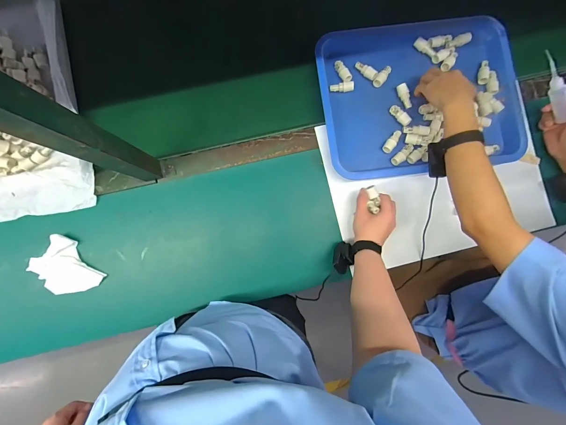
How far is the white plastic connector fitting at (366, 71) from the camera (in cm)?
61.9
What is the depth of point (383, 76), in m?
0.607
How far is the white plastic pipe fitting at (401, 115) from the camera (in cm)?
60.3
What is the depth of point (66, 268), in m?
0.556
